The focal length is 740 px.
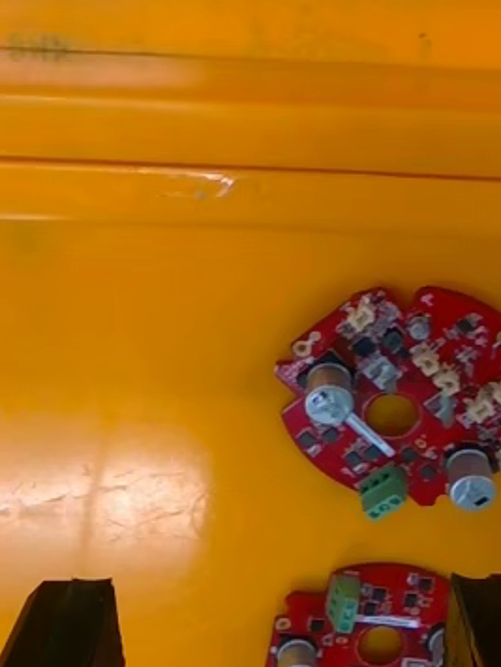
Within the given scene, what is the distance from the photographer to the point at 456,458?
0.27 metres

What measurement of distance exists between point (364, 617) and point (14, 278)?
19.4cm

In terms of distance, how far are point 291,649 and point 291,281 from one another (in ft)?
0.51

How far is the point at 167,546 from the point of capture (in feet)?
1.00

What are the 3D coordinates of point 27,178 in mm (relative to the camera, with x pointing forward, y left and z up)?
(175, 53, 37)

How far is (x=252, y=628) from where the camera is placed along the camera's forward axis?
32.3 cm

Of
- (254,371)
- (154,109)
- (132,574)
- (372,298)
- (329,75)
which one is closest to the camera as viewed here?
(154,109)

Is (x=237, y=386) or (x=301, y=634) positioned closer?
(x=237, y=386)

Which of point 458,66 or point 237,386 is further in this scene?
point 237,386

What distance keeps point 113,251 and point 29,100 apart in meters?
0.09

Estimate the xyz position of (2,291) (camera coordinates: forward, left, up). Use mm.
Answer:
(257, 85, 15)

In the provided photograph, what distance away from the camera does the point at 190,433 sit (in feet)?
0.92

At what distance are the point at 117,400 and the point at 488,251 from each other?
14.3 centimetres

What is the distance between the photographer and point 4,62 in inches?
8.29

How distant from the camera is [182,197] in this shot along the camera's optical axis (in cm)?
17.7

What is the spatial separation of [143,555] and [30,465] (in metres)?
0.06

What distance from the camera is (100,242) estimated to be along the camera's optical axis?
0.25m

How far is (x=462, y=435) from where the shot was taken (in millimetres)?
269

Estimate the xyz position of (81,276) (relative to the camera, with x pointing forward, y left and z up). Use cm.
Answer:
(25.4, 5.7, 2.0)

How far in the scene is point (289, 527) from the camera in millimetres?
300

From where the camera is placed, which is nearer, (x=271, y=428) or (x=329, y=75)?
(x=329, y=75)

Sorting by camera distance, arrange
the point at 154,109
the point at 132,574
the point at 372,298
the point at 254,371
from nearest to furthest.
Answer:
the point at 154,109
the point at 372,298
the point at 254,371
the point at 132,574

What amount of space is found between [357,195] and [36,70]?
0.10 m
